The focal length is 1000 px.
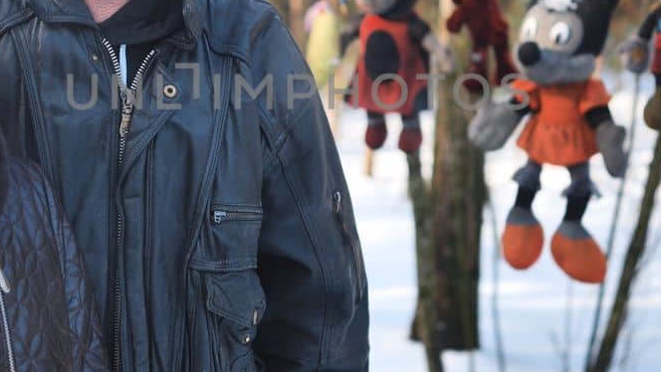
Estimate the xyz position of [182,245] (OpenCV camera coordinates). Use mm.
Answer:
(-268, 106, 1809)

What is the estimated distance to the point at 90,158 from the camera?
69.0 inches

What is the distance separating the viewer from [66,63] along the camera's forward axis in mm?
1773

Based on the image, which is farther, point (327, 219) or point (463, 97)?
point (463, 97)

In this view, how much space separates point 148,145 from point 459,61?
2.92m

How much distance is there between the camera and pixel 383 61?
10.4 ft

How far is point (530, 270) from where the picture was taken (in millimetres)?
7481

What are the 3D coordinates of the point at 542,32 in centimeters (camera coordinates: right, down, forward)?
(62, -45, 290)

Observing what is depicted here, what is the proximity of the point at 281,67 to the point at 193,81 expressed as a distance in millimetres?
210

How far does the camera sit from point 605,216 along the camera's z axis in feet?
30.4

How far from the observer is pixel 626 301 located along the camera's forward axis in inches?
192

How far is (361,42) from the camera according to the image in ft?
10.7

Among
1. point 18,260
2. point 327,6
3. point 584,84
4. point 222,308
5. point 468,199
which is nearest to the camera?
point 18,260

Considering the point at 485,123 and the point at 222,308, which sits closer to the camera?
the point at 222,308

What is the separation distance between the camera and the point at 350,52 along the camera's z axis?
11.5 feet

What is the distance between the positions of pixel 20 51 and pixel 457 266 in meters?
3.46

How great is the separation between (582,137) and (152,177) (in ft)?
5.23

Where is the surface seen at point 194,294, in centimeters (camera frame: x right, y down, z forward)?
(-24, 19, 181)

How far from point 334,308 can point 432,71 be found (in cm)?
141

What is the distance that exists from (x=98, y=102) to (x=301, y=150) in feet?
1.37

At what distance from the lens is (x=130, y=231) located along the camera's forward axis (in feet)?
5.79

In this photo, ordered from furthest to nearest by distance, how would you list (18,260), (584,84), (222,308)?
(584,84) → (222,308) → (18,260)
